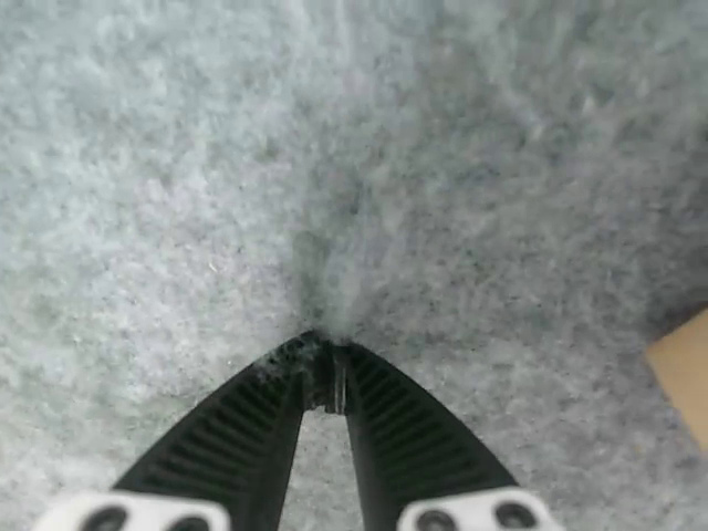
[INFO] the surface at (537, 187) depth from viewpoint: 4.0 inches
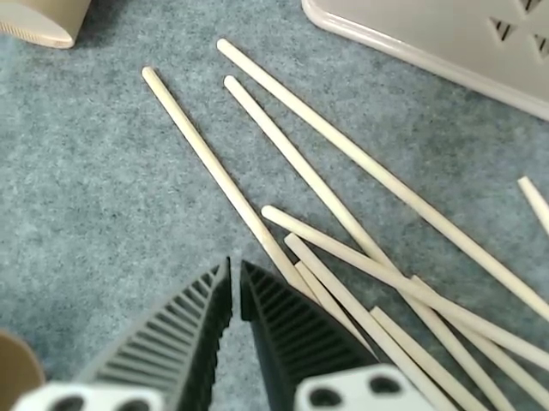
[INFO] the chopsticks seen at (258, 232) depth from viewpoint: 6.4 inches
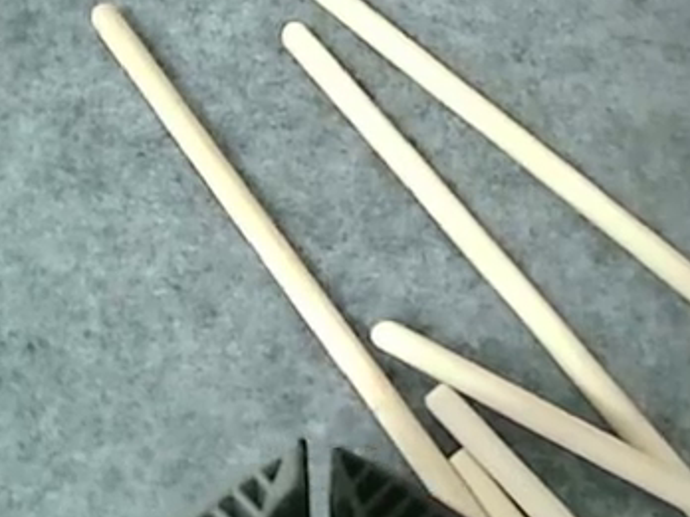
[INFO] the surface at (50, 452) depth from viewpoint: 6.6 inches
